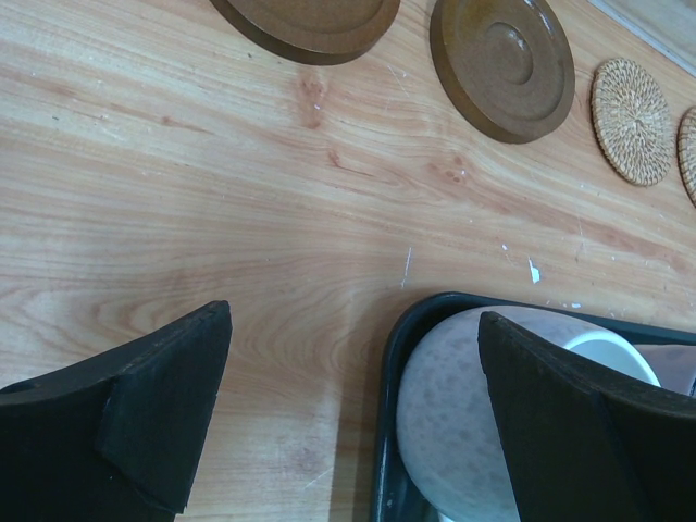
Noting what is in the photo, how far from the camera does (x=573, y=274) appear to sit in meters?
0.28

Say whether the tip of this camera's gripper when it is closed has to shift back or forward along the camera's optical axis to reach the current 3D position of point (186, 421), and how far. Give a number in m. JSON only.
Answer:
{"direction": "back", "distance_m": 0.037}

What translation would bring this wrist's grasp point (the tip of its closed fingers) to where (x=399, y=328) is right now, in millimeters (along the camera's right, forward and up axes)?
(21, 44, -11)

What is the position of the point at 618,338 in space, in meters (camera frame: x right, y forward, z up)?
(0.094, 0.151, -0.026)

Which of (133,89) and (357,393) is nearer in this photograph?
(133,89)

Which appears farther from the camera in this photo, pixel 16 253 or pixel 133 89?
pixel 133 89

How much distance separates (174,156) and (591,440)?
6.79 inches

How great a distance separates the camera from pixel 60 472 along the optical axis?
2.57 inches

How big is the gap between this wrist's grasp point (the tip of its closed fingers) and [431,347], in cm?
4.5

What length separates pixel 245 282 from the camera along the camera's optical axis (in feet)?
0.60

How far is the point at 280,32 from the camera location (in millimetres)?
192

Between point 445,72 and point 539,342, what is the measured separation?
182mm

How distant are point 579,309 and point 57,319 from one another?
11.15 inches

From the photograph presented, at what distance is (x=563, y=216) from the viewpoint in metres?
0.28

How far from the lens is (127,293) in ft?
0.53

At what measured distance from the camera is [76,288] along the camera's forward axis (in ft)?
0.51

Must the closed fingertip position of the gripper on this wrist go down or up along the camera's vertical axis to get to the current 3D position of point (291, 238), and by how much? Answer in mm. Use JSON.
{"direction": "up", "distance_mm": 30}

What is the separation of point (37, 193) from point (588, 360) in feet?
0.61

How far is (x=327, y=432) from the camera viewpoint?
192 millimetres

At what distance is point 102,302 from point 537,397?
0.496 ft

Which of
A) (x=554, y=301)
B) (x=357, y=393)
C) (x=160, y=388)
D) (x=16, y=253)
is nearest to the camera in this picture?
(x=160, y=388)

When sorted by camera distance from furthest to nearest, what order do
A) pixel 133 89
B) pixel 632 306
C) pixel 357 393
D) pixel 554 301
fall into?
pixel 632 306 > pixel 554 301 > pixel 357 393 > pixel 133 89

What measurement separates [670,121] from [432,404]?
0.33 m

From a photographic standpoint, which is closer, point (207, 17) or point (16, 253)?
point (16, 253)

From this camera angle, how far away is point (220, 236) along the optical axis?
0.18m

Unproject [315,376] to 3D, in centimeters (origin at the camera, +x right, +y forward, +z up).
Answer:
(-1.8, 19.2, -5.1)

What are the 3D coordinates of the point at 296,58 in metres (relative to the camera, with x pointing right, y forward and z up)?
(-0.028, 0.202, 0.099)
